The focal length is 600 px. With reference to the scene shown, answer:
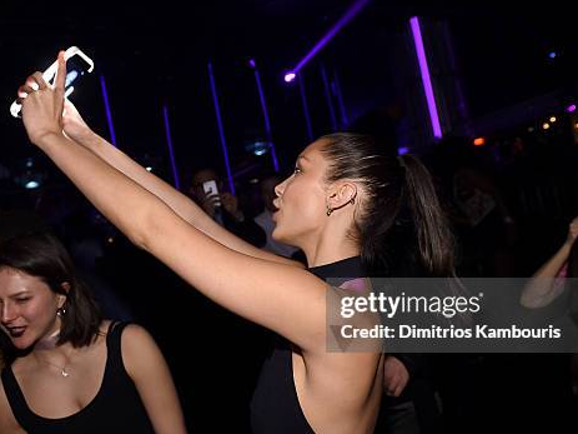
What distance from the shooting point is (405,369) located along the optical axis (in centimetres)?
214

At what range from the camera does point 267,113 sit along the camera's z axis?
815 centimetres

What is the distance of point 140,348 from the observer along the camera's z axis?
1808mm

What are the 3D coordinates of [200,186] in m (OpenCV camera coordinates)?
(-0.62, -0.21, 4.14)

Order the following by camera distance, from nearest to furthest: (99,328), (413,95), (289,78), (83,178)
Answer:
1. (83,178)
2. (99,328)
3. (413,95)
4. (289,78)

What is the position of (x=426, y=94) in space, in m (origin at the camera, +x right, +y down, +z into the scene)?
(1.54, -1.37, 6.85)

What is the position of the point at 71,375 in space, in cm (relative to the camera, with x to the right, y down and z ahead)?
(-67, 49, 179)

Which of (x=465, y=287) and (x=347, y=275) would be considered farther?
(x=465, y=287)

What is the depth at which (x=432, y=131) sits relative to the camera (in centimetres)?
677

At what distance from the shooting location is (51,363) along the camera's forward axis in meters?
1.83

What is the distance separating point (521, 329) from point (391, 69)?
551 centimetres

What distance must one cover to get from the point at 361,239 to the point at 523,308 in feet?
4.30

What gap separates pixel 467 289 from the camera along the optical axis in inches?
96.4

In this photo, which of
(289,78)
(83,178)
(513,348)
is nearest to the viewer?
(83,178)

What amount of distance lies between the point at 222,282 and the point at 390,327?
130 cm

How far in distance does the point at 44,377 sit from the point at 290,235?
0.93m

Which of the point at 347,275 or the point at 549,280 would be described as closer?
the point at 347,275

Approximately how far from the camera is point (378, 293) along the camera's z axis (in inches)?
83.2

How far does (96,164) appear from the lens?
1110 millimetres

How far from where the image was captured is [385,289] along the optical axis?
224 cm

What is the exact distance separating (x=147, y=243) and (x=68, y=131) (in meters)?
0.60

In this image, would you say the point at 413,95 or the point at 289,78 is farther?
the point at 289,78

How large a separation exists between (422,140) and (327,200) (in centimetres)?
572
